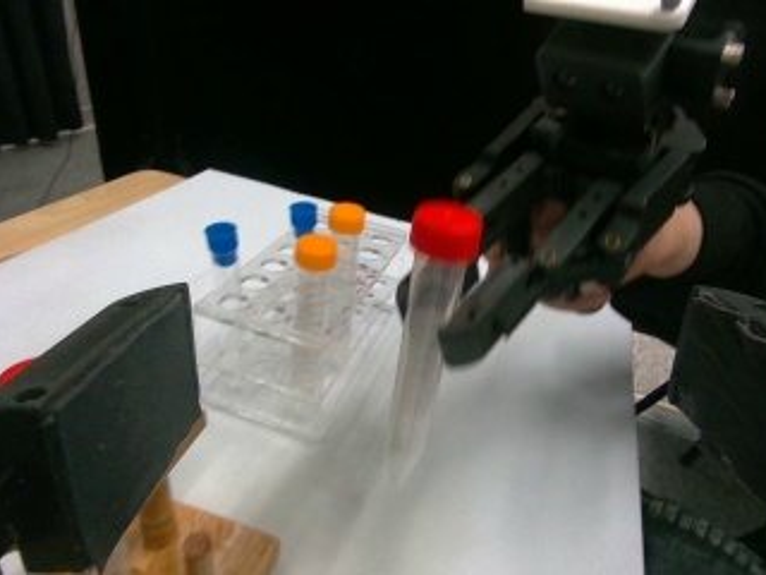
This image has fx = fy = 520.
### With the camera turned upside down around its lens axis, which side of the red cap located at (x=446, y=233) would the blue cap located at (x=302, y=209) be on, right or left?
Right

### Which way would a fan aimed from the red cap located at (x=446, y=233) at the blue cap located at (x=302, y=209) push the air, left or right as seen by the camera?
Left

### A list sorted from nearest to farthest from the camera puts the blue cap located at (x=302, y=209) before the red cap located at (x=446, y=233). Is that order wrong or correct?
Wrong

